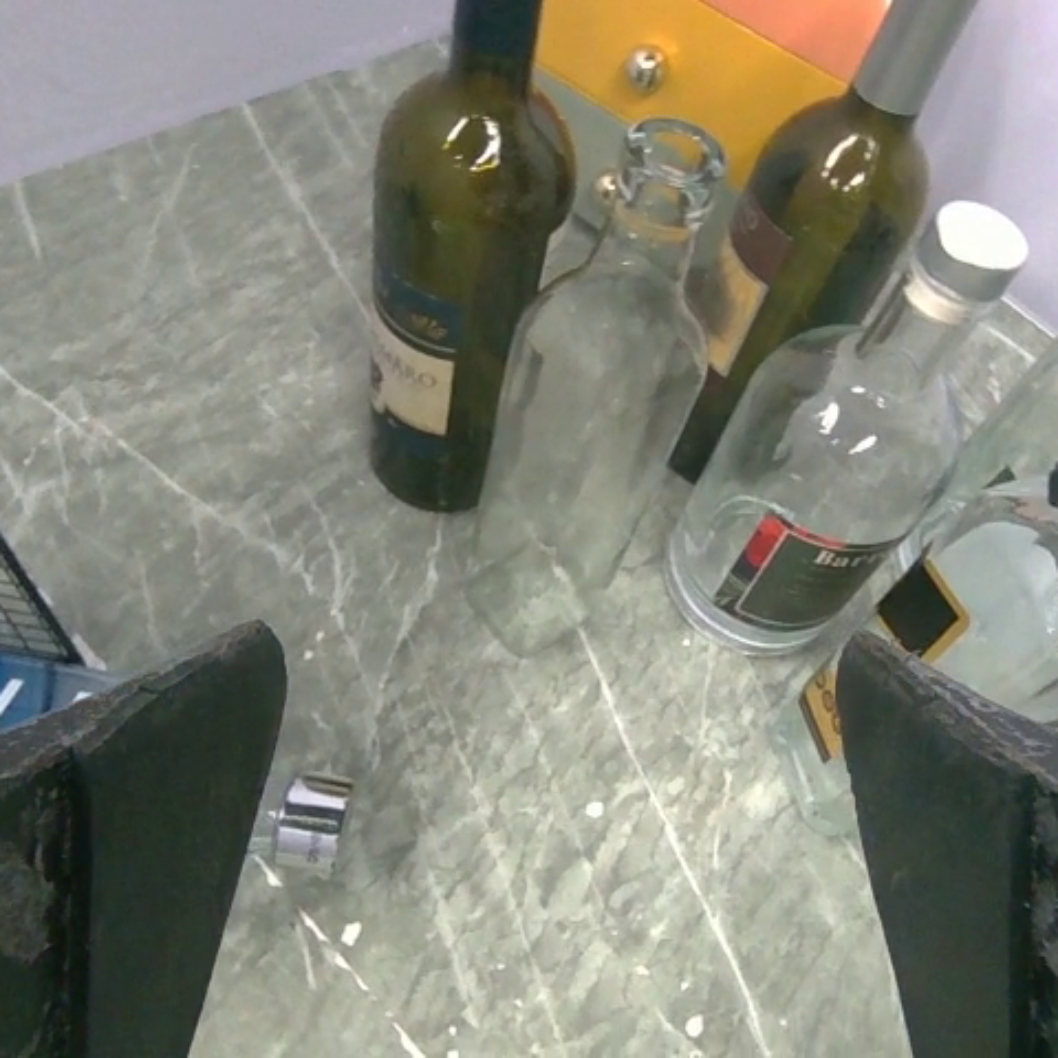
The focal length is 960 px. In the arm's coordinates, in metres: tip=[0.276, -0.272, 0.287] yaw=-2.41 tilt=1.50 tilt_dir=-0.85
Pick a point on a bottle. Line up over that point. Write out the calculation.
Bottle: pixel (470, 208)
Spot straight below the gripper: (426, 976)
Offset right in the picture ≈ -0.023 m, ignoring height (the point only appears right of the landing spot because of the viewpoint)
Offset up in the picture ≈ 0.214 m
Picture right, in the arm's axes = (cos(yaw), sin(yaw)) = (cos(-2.41), sin(-2.41)) = (-0.744, -0.668)
Picture up, in the arm's axes = (-sin(yaw), cos(yaw)) = (0.668, -0.744)
Move = offset right * picture right + offset up * picture up = -0.023 * (-0.744, -0.668) + 0.214 * (0.668, -0.744) = (0.160, -0.144) m
Goal = tip + move = (0.276, -0.272) + (0.160, -0.144) = (0.436, -0.416) m
Length of the move = sqrt(0.160^2 + (-0.144)^2) = 0.215 m
Lined up already (within 0.02 m)? 0.215 >= 0.02, so no
